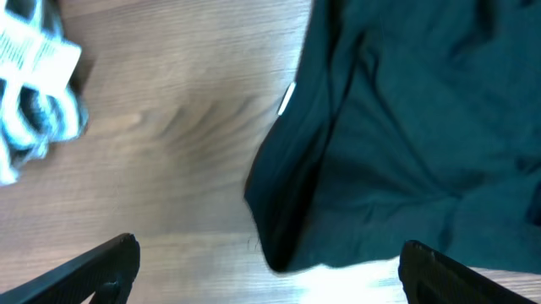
<question>Pulling the black garment at x=397, y=161 toward the side edge of the photo it's closest to: left or right?</question>
<answer>right</answer>
<question>Once the photo is flipped top to bottom, which side of the frame holds the little white tag at x=38, y=56, right or left?</question>
<answer>left</answer>
